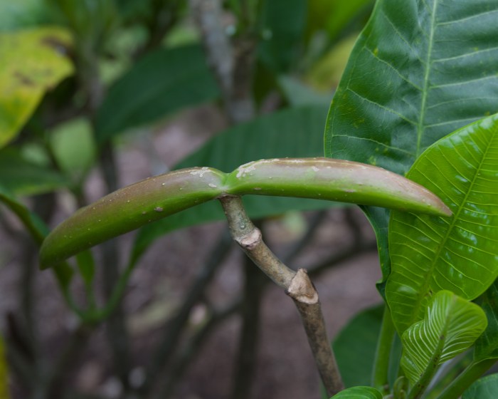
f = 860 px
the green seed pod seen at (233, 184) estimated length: 22.1 centimetres
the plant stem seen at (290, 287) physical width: 1.6 centimetres
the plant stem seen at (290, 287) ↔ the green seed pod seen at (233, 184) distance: 7.7 centimetres
